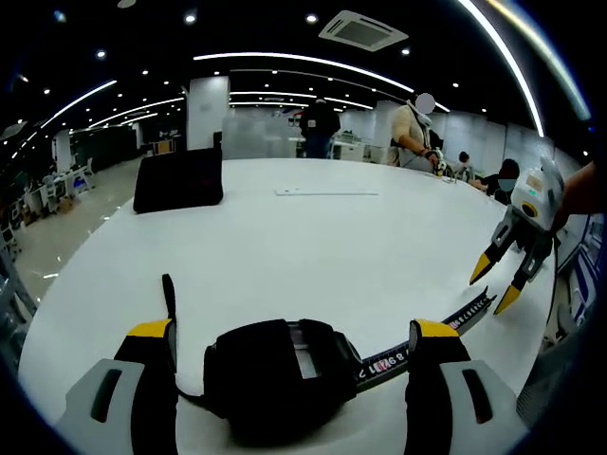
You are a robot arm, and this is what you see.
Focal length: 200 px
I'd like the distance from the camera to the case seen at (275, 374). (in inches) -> The camera sees the case seen at (275, 374) at a depth of 2.5 in.
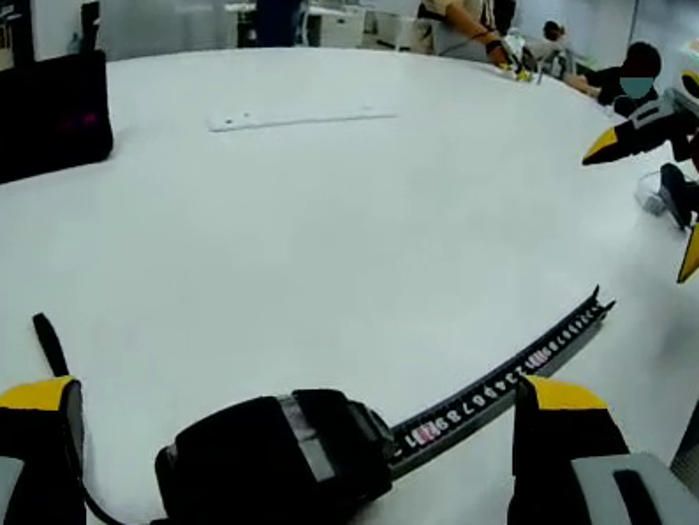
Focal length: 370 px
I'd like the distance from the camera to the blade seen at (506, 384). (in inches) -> The camera sees the blade seen at (506, 384) at a depth of 8.5 in.
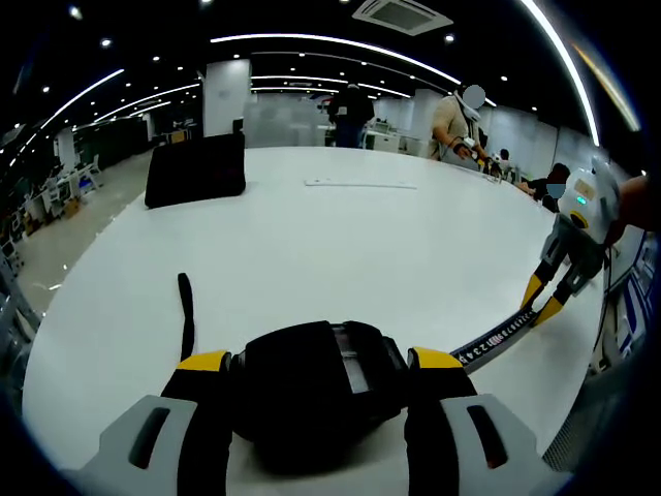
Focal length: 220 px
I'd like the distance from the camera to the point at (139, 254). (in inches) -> The camera sees the point at (139, 254) at a depth of 9.1 in.
